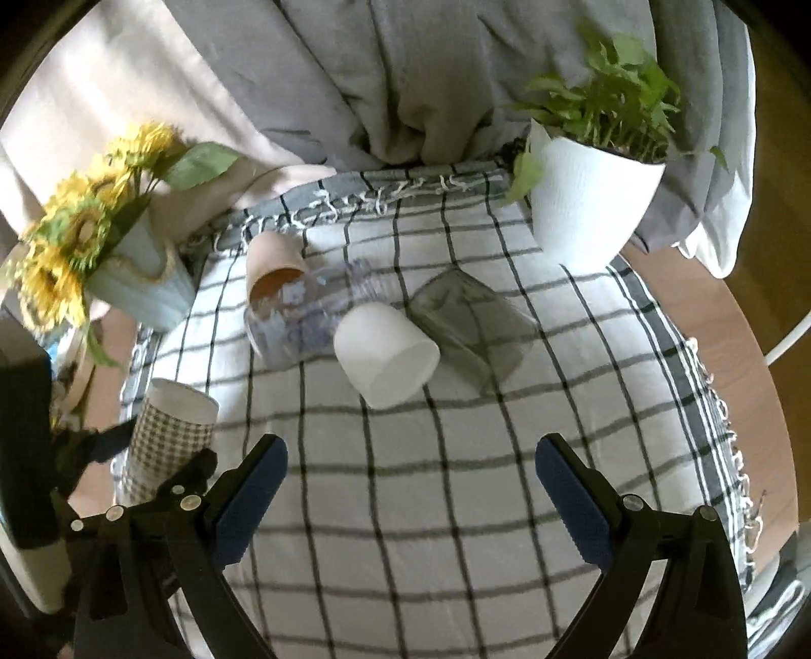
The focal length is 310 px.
Q1. Am I right that the white cup located at (386, 358) is wider than 4.8 cm? (yes/no)
A1. Yes.

Q2. Distance of the tan cup located at (274, 259) from the lens (centimetres)? A rough figure will do. Number only.
A2. 28

